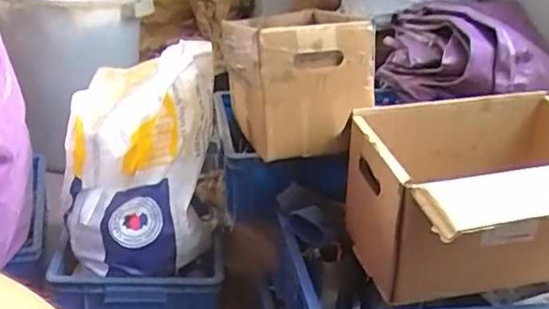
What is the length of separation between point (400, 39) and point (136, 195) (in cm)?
69.4

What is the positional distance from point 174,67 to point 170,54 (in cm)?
2.5

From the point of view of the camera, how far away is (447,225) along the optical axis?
66.6 centimetres

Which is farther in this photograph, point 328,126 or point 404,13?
point 404,13

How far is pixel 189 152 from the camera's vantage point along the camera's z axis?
3.518 feet

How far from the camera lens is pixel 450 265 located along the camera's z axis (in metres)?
0.80

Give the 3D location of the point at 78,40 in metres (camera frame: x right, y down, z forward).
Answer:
(-0.469, -0.272, 1.442)

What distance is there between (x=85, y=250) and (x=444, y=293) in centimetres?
59.0

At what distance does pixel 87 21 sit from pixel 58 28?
70mm

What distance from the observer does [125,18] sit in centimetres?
149.8

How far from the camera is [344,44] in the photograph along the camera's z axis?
0.93 metres

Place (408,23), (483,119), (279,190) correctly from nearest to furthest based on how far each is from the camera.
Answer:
(483,119)
(279,190)
(408,23)

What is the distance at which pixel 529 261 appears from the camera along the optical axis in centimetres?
82.0

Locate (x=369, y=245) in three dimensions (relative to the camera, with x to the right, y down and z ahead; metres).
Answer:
(0.134, 0.128, 0.860)

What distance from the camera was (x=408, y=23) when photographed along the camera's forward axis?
4.337 feet

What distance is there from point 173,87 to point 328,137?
289 millimetres

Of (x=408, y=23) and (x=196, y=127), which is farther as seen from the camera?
(x=408, y=23)

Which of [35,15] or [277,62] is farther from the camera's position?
[35,15]

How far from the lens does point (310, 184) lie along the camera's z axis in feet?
3.31

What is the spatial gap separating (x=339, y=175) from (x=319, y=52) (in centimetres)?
20.0

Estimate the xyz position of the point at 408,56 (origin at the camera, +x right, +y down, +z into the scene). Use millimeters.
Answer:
(267, -197, 1210)

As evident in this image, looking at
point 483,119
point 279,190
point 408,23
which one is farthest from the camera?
point 408,23

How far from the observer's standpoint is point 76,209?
103.9 cm
